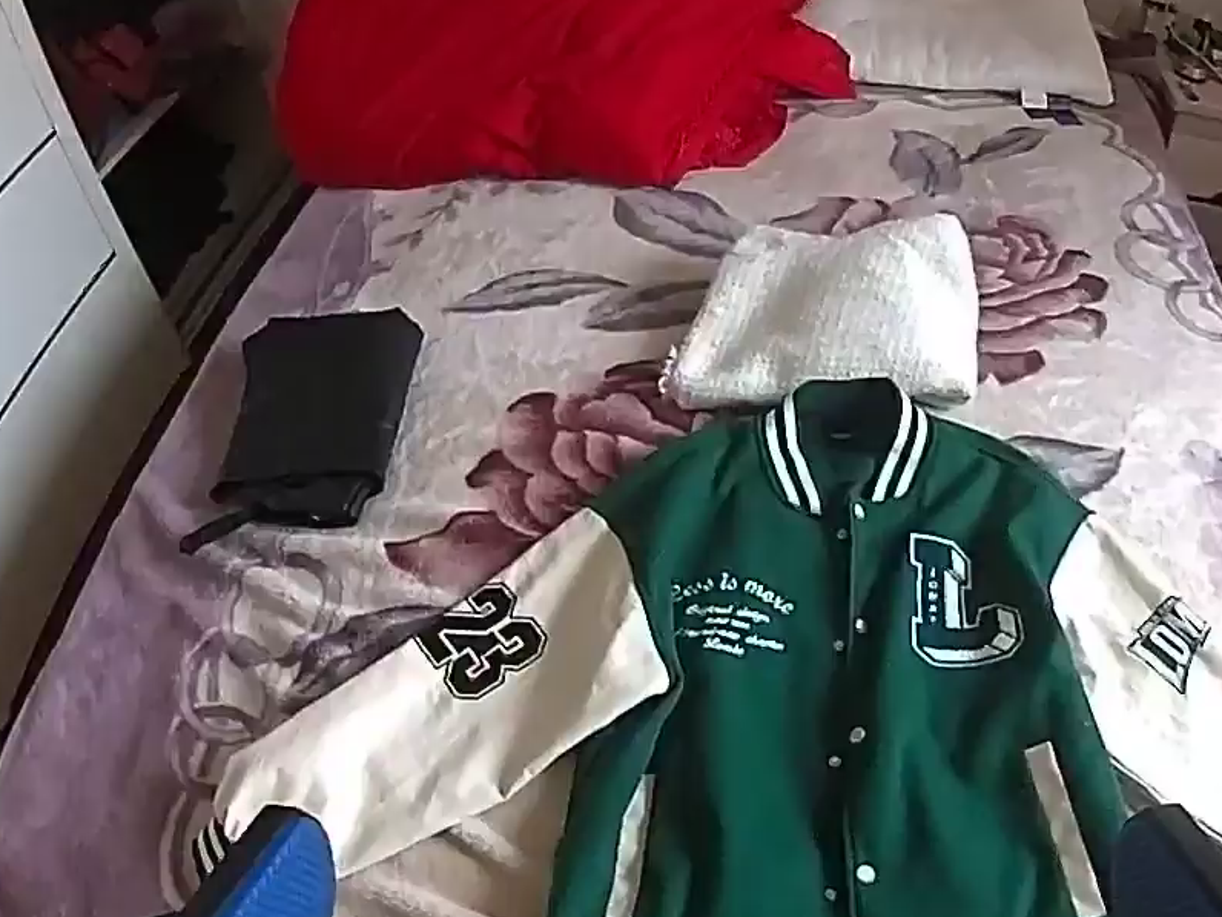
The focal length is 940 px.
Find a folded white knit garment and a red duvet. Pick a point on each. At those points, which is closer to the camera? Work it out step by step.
Folded white knit garment: pixel (837, 335), depth ~ 103.5 cm
Red duvet: pixel (561, 13), depth ~ 129.9 cm
Comparison: 103.5 < 129.9
Answer: folded white knit garment
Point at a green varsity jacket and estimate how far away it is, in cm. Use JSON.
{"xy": [837, 719], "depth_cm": 79.0}
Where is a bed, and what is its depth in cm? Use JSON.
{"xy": [438, 258], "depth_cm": 126.5}
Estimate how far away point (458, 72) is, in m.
1.313
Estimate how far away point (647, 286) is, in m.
1.201
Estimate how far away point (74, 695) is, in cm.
87.0
